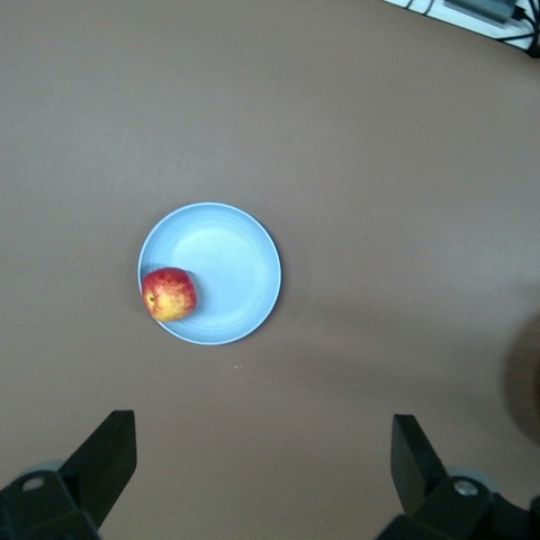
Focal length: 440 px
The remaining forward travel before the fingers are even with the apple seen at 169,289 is 40.8 cm.
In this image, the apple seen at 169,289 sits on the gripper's left.
